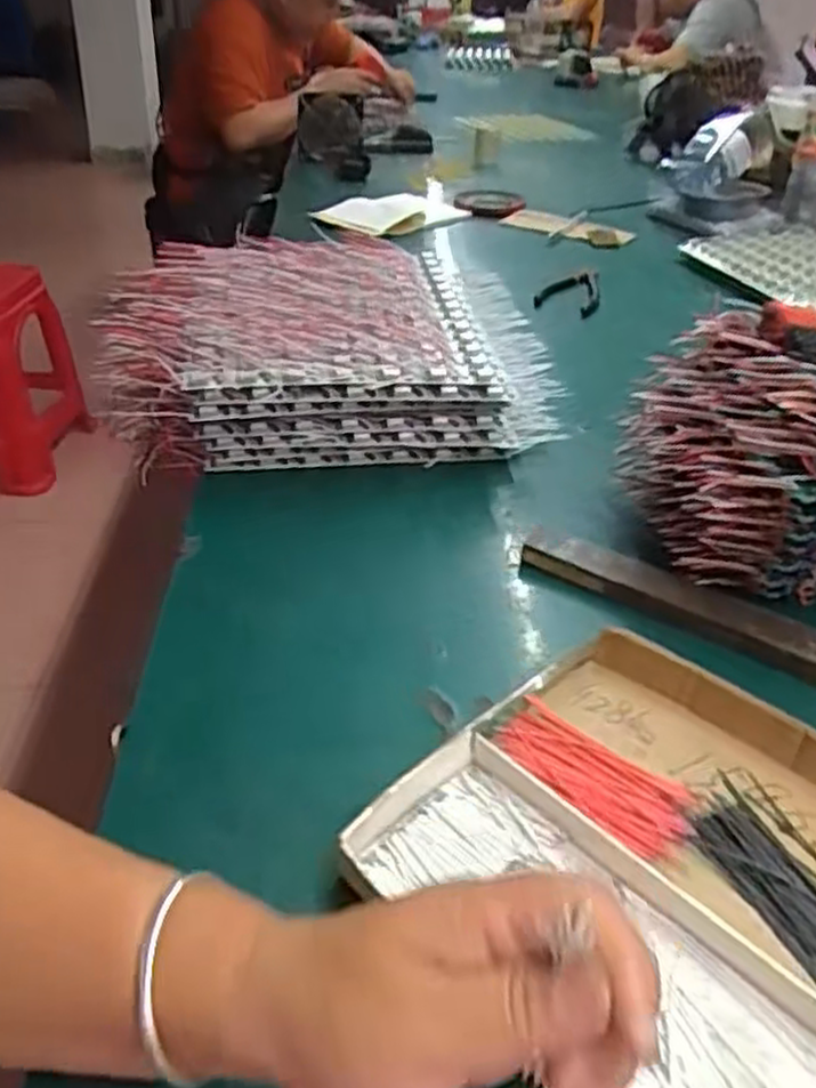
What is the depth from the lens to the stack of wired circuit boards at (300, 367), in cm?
76.6
